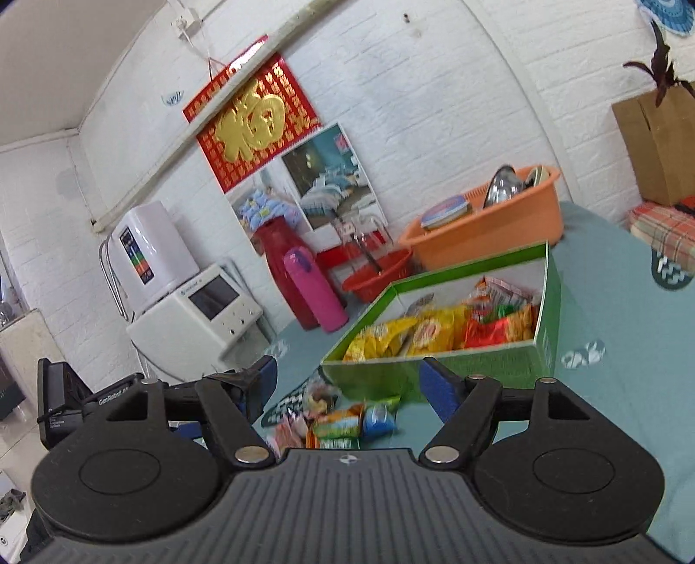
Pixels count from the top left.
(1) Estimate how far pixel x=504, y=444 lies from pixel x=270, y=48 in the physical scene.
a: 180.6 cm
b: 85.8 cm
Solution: b
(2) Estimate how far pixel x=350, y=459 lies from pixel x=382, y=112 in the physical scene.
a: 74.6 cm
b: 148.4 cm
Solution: a
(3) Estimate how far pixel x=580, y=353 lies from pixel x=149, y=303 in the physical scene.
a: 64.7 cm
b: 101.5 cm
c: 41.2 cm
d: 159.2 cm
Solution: b
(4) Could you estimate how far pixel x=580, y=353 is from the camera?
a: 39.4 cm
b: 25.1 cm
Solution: b
